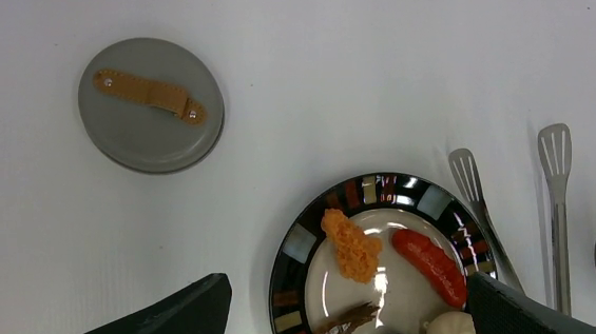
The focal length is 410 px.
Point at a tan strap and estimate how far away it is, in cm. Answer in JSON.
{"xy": [146, 92], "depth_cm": 31.6}
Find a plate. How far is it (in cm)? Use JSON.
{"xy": [310, 293], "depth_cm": 36.1}
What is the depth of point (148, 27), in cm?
34.5
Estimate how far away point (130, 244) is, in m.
0.333
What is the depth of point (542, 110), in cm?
46.2
